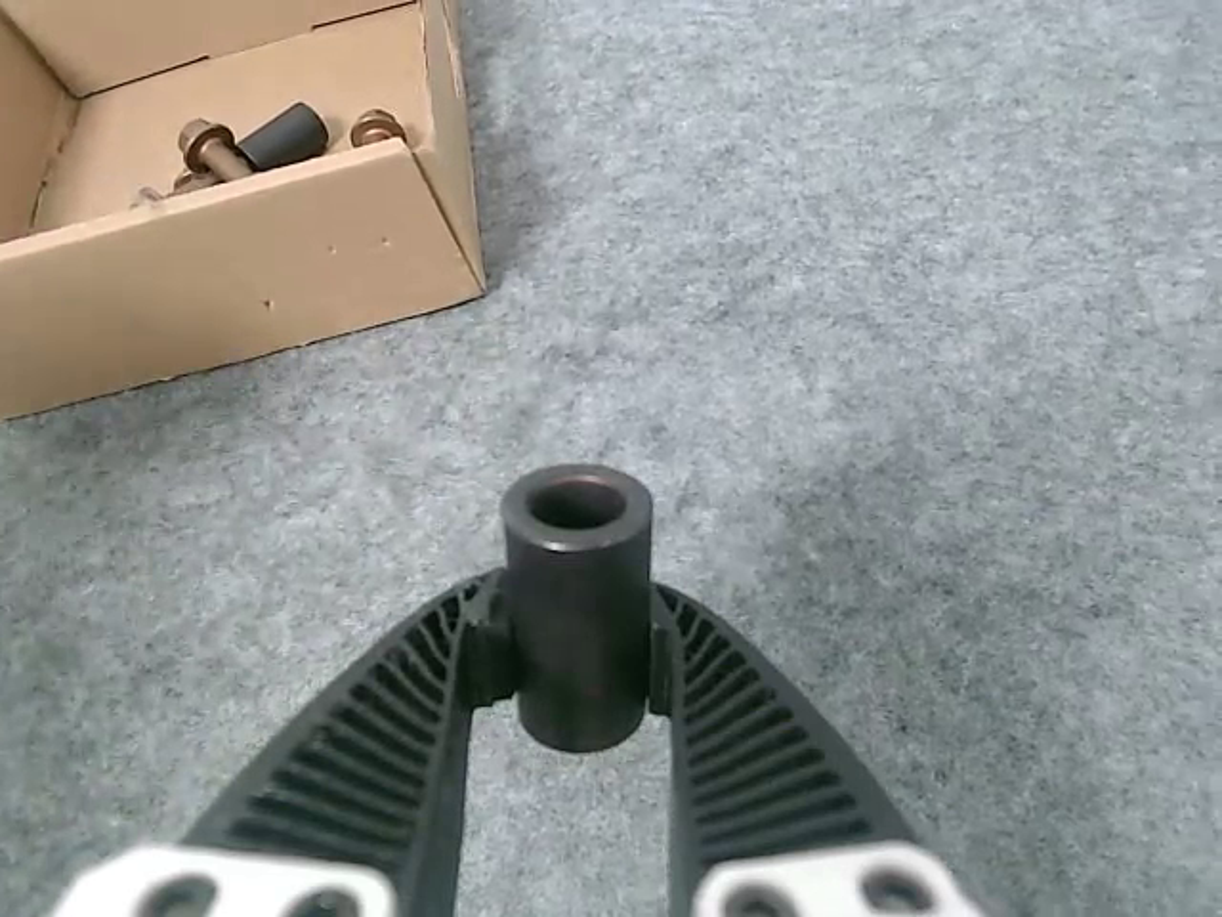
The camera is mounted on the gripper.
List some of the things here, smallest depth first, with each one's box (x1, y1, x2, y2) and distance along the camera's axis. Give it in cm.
cardboard box: [0, 0, 485, 416], 26.7 cm
brown metal bolt: [179, 118, 254, 181], 31.5 cm
brown metal bolt: [349, 109, 407, 147], 32.9 cm

